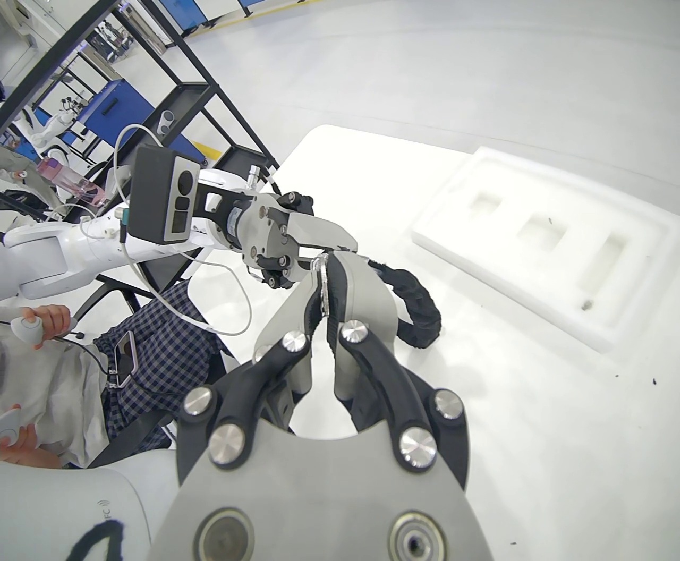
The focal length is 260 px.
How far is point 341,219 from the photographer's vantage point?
1.802 ft

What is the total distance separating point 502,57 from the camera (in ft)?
4.48

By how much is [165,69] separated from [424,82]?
4.730 ft

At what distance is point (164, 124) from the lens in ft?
2.93

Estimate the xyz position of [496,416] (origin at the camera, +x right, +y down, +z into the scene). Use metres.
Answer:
(0.218, 0.188, 0.313)

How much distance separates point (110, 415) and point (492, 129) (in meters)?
1.82

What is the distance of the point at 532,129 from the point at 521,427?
1.38 m

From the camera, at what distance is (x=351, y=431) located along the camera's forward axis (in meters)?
0.38

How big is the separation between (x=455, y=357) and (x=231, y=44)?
5.13 m

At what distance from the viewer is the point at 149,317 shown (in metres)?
0.73

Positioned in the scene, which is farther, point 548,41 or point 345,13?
point 345,13

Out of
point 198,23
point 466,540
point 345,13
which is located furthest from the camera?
point 198,23

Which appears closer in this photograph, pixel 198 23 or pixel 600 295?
pixel 600 295

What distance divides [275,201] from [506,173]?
396 mm

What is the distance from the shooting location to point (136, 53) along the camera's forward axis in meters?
4.63

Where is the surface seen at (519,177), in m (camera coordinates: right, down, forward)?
(0.309, -0.153, 0.390)

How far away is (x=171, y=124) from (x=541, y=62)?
1.89 meters

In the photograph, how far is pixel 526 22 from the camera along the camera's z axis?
142.2 centimetres

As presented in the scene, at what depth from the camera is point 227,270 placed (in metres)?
0.63

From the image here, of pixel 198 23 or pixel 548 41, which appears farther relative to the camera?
pixel 198 23

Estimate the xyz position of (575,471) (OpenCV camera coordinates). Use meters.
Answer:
(0.289, 0.233, 0.258)

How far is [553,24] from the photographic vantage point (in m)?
1.32

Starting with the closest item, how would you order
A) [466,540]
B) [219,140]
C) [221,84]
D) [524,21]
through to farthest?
[466,540]
[524,21]
[219,140]
[221,84]
